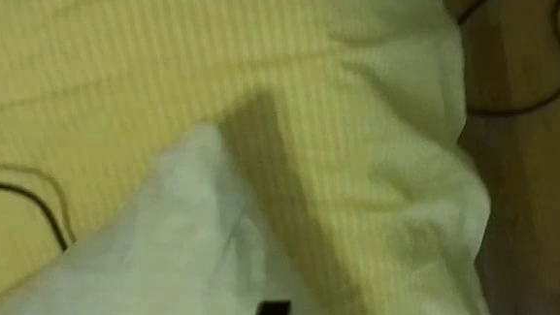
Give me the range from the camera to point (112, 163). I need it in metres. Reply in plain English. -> The camera's distance to point (112, 163) comes out to 0.513m.
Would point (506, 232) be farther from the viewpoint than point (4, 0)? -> Yes
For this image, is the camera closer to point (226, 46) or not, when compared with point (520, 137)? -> Yes
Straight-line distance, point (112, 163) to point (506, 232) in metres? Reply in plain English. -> The distance of point (112, 163) from point (506, 232) is about 0.992m.
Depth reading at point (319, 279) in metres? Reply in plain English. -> Looking through the camera, point (319, 279) is about 0.496m away.
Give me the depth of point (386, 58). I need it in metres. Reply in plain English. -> The distance between the lens and point (386, 58) is 0.543m.
